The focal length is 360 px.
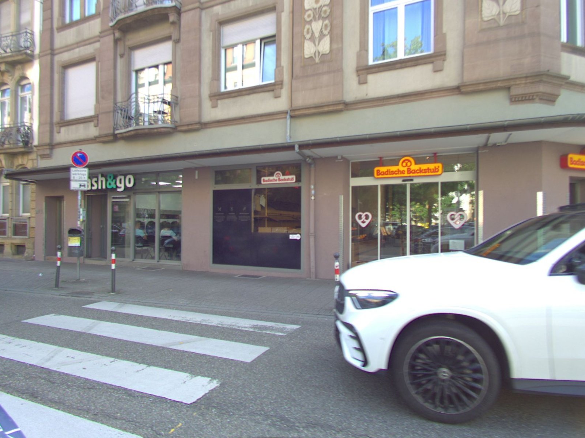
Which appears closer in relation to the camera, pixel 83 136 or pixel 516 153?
pixel 516 153

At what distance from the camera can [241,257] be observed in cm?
983

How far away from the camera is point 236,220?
393 inches

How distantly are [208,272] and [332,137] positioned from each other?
5.10 m

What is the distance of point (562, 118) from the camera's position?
633 centimetres

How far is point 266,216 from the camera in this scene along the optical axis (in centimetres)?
1025

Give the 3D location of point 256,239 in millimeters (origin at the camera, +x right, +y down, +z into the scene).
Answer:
(-980, 544, 9676)

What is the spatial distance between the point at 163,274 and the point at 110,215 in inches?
139

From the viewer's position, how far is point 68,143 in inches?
504

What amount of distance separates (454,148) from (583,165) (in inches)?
91.3

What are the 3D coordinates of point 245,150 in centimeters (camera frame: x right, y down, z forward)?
(-112, -159, 861)

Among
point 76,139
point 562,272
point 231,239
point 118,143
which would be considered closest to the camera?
point 562,272

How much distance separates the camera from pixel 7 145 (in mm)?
14288

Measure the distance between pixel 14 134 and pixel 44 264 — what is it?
19.4 feet

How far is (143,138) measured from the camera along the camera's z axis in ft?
37.6

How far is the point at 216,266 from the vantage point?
33.2ft

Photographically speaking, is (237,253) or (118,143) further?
(118,143)

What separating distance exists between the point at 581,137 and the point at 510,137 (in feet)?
4.42

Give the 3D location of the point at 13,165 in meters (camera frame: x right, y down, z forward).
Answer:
(-11.32, -2.11, 14.18)

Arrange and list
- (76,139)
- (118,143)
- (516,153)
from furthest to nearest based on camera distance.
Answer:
(76,139) → (118,143) → (516,153)

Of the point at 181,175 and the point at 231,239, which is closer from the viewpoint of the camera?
the point at 231,239

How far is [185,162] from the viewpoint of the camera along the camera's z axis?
978 cm

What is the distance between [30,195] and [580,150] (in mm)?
17077
